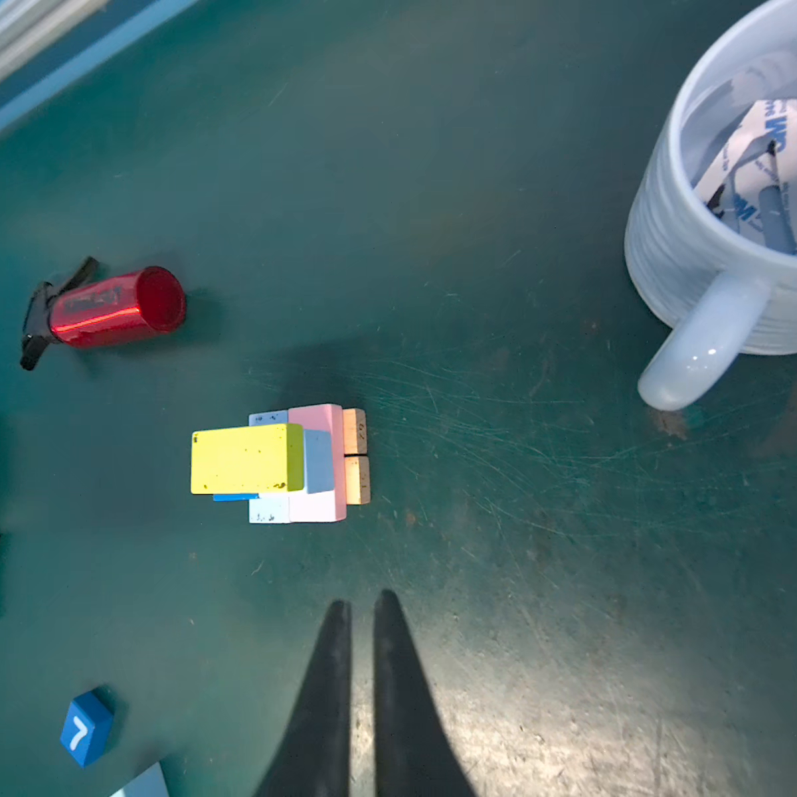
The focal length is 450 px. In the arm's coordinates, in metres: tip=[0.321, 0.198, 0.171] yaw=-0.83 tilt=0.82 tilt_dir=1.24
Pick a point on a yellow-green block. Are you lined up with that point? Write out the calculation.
Yellow-green block: pixel (246, 457)
Going straight down, the gripper lands at: (344, 620)
Error right in the picture ≈ -0.097 m
Error up in the picture ≈ 0.036 m
Picture right, in the arm's axes = (cos(yaw), sin(yaw)) = (cos(-0.83), sin(-0.83)) = (0.675, -0.738)
Picture up, in the arm's axes = (-sin(yaw), cos(yaw)) = (0.738, 0.675)
Move = error right × picture right + error up × picture up = -0.097 × (0.675, -0.738) + 0.036 × (0.738, 0.675) = (-0.039, 0.096) m
New position = tip + move = (0.321, 0.198) + (-0.039, 0.096) = (0.282, 0.294) m
Length of the move = √((-0.039)² + 0.096²) = 0.104 m
Lined up (within 0.02 m)? 0.104 ≥ 0.02, so no
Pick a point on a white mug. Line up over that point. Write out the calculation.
White mug: pixel (773, 303)
Going straight down, the gripper lands at: (344, 620)
Error right in the picture ≈ 0.110 m
Error up in the picture ≈ 0.079 m
Picture right, in the arm's axes = (cos(yaw), sin(yaw)) = (cos(-0.83), sin(-0.83)) = (0.675, -0.738)
Picture up, in the arm's axes = (-sin(yaw), cos(yaw)) = (0.738, 0.675)
Move = error right × picture right + error up × picture up = 0.110 × (0.675, -0.738) + 0.079 × (0.738, 0.675) = (0.133, -0.028) m
New position = tip + move = (0.321, 0.198) + (0.133, -0.028) = (0.454, 0.170) m
Length of the move = √(0.133² + (-0.028)²) = 0.136 m
Lined up before the move (within 0.02 m)? 0.136 ≥ 0.02, so no
